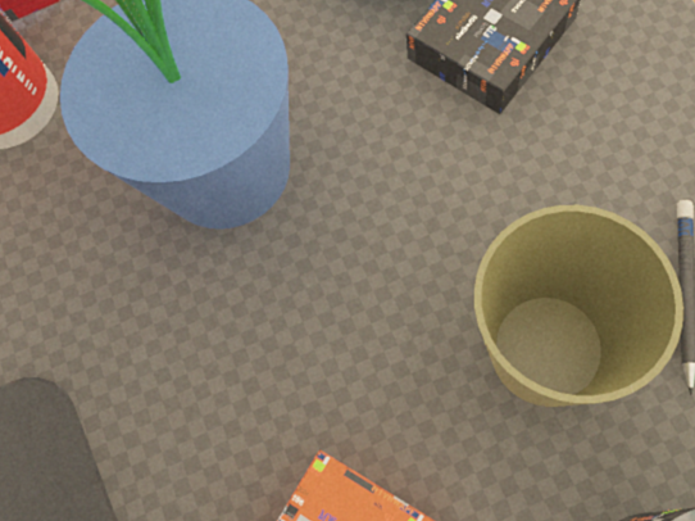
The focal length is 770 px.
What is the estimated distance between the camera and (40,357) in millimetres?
441

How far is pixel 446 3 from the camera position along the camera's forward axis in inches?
18.05

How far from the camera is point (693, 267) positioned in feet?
1.344

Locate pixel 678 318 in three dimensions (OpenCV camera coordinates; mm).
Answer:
(138, 24, 316)

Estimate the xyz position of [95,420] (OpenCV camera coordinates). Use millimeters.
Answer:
(-135, 85, 426)

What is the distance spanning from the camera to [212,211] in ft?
1.356

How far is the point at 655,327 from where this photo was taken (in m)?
0.335

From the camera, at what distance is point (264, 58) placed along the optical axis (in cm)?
37.3

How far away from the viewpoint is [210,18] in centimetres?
38.4

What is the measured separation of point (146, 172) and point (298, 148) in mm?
129

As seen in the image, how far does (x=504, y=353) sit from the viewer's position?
0.409 metres

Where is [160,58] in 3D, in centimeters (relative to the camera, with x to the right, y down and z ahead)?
(-8.5, -9.2, 35.5)

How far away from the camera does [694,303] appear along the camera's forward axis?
40.3 centimetres
